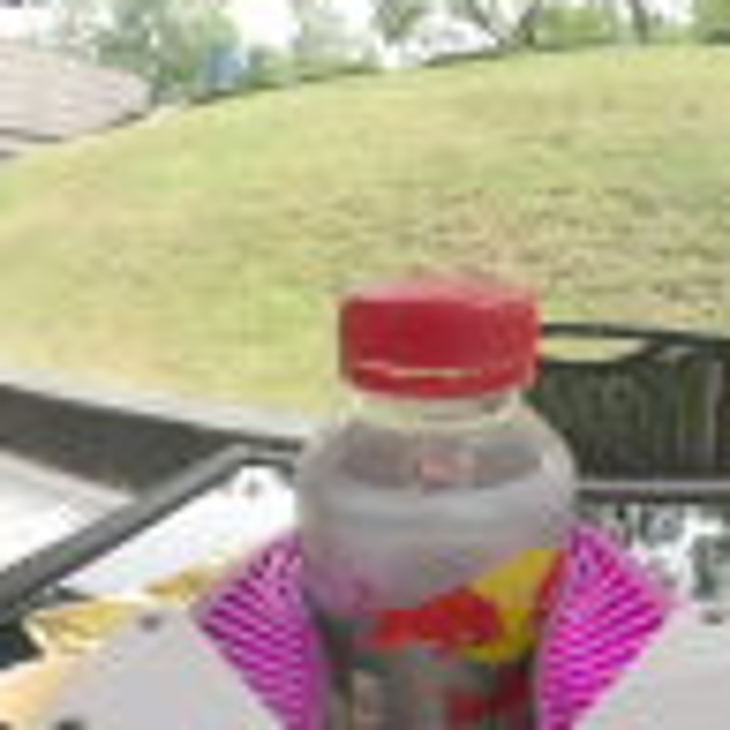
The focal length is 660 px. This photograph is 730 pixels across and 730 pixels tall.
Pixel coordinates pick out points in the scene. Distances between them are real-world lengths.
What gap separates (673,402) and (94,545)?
2.520 ft

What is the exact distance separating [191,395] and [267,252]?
1089 mm

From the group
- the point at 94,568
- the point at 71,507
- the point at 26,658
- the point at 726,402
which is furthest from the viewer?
the point at 71,507

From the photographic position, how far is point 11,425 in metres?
2.770

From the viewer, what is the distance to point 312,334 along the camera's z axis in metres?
3.326

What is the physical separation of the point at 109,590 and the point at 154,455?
207.0 cm

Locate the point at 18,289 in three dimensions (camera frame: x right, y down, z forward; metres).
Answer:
(-2.455, -0.428, 4.175)

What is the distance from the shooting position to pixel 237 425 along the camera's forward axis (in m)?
2.369

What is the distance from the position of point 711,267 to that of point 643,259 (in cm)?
36.0

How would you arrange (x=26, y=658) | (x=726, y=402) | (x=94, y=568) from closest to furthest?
(x=26, y=658), (x=94, y=568), (x=726, y=402)

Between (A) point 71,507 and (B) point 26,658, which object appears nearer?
(B) point 26,658

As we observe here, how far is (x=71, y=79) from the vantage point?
217.06 inches

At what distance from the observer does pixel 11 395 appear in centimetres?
274.2

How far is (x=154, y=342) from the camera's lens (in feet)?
11.544

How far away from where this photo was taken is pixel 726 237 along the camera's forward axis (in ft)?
9.972

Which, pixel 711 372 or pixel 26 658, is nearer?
pixel 26 658

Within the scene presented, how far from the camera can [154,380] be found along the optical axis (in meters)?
3.327

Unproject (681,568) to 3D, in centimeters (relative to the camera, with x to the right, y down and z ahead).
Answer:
(26.1, 18.4, 49.7)

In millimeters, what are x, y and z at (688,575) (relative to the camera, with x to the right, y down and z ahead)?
(262, 188, 484)

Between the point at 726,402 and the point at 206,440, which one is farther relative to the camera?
the point at 206,440

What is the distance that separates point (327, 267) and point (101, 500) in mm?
1830

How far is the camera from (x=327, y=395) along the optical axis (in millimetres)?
3058

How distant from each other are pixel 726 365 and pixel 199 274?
339.1cm
